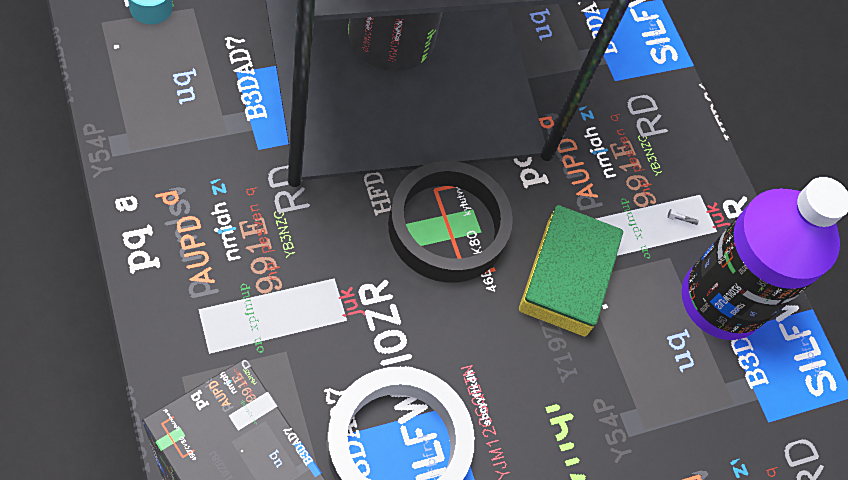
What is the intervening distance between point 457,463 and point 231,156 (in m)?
0.301

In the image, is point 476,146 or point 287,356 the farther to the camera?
point 476,146

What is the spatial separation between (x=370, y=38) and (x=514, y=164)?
6.14 inches

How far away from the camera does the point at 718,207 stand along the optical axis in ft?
2.862

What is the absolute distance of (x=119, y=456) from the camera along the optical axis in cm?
134.6

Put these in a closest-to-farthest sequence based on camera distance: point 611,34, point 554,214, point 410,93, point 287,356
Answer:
point 611,34
point 287,356
point 554,214
point 410,93

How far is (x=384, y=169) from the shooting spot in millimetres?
838

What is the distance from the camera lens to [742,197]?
88.0 centimetres

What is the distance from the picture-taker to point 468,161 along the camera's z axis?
85.3 centimetres

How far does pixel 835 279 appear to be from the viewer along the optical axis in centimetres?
161.6

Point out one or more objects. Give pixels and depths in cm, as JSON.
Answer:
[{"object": "bottle", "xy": [765, 258], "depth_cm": 71.3}]

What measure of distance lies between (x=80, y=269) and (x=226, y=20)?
68.2 centimetres

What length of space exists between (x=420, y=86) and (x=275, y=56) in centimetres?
12.3

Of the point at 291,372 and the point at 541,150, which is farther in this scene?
the point at 541,150

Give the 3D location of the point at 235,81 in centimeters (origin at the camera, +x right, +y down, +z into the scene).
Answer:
(-15.5, -13.0, 85.9)

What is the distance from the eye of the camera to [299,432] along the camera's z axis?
739 millimetres

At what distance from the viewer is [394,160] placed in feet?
2.761

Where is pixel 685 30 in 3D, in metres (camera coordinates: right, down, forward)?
(0.448, -0.359, 1.791)
